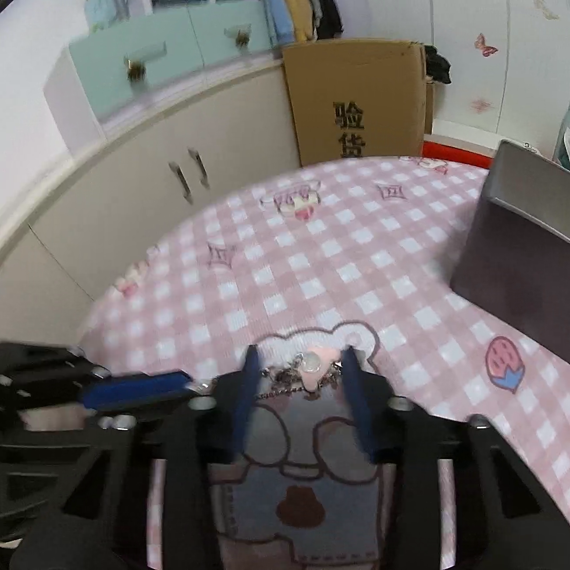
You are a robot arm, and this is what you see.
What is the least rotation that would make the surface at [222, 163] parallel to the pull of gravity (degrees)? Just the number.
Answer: 0
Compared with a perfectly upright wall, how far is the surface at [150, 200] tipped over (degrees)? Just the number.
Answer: 0
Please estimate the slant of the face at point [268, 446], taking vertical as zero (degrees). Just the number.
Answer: 90
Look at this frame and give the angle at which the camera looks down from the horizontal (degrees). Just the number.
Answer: 51
